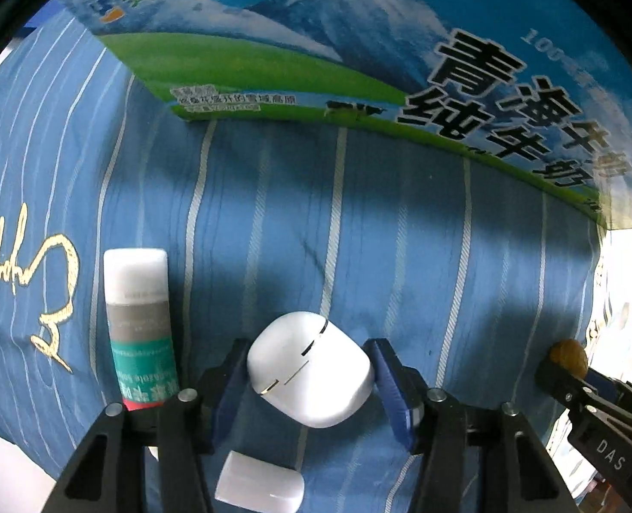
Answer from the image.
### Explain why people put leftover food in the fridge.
The cold slows the growth of bacteria, so the food stays safe to eat for longer.

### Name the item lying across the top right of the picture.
A blue and green package with Chinese writing

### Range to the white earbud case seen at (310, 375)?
9.3 centimeters, roughly.

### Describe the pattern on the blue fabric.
It has thin, pale stripes running along it.

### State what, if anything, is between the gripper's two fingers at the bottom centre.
A smooth, rounded white object sits between the fingertips, which seem to be gripping it.

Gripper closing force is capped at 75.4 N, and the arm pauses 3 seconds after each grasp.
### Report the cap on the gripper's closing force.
The closing force is capped at 75.4 N.

